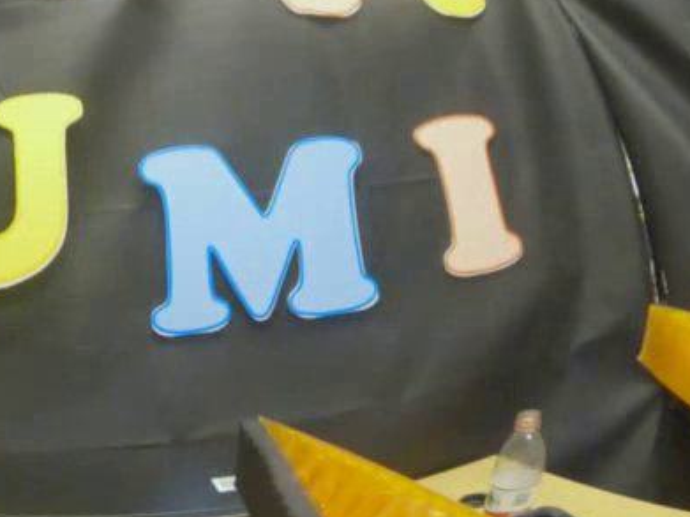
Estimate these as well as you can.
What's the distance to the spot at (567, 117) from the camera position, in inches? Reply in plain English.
From the lens, the spot at (567, 117) is about 44.2 inches away.

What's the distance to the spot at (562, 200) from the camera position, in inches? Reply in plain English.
From the lens, the spot at (562, 200) is about 43.4 inches away.

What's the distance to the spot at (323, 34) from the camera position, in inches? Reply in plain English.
From the lens, the spot at (323, 34) is about 39.1 inches away.

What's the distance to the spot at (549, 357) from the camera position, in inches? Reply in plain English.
From the lens, the spot at (549, 357) is about 41.7 inches away.

